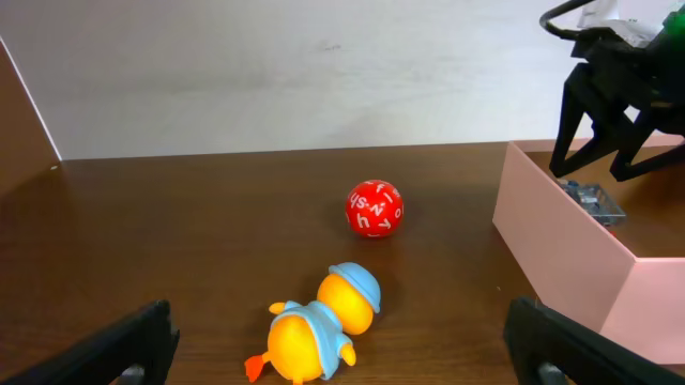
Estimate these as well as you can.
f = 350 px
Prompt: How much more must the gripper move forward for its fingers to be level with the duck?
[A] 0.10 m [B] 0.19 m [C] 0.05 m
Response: [A]

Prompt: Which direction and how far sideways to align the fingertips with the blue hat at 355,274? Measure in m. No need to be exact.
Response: right: 0.01 m

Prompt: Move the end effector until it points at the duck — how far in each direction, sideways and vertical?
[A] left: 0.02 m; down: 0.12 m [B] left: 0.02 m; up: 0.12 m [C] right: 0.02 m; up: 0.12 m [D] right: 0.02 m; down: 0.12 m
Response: [A]

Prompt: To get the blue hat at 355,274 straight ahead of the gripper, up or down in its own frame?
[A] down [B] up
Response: [A]

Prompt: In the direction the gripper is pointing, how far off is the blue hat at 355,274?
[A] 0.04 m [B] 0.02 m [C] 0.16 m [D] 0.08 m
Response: [C]

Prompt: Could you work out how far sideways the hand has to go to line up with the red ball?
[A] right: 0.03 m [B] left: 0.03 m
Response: [A]

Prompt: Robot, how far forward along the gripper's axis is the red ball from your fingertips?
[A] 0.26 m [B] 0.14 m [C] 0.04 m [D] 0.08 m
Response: [A]

